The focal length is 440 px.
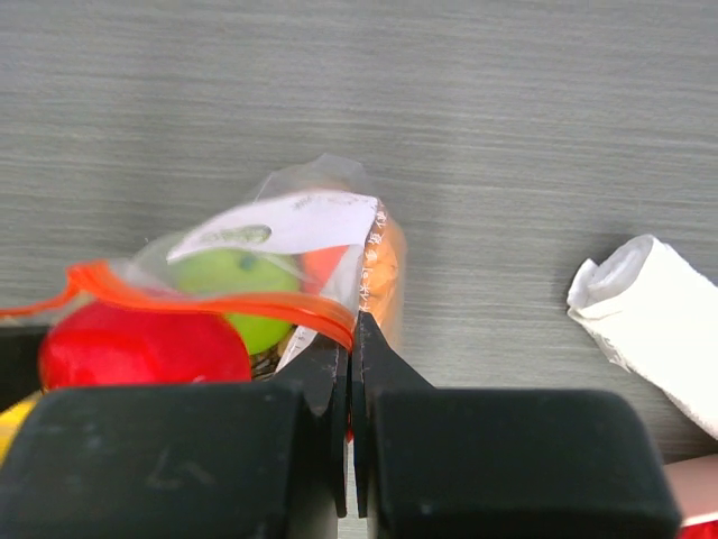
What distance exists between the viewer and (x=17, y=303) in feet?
1.135

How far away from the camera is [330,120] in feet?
1.167

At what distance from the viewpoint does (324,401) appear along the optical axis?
0.237 ft

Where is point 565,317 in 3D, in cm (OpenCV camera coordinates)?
(16.8, 3.9, 35.7)

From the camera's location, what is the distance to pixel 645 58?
363mm

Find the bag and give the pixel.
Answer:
(327,219)

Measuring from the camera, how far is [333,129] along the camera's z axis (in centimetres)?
35.6

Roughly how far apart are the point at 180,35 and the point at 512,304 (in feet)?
1.141

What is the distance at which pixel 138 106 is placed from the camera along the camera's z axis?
1.155 ft

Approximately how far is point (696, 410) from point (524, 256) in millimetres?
165

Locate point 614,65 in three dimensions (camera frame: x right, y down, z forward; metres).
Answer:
(0.211, -0.169, 0.362)

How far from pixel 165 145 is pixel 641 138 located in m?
0.391

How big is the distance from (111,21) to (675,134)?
1.553 feet

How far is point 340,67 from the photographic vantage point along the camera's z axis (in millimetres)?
357

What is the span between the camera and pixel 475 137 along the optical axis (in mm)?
358
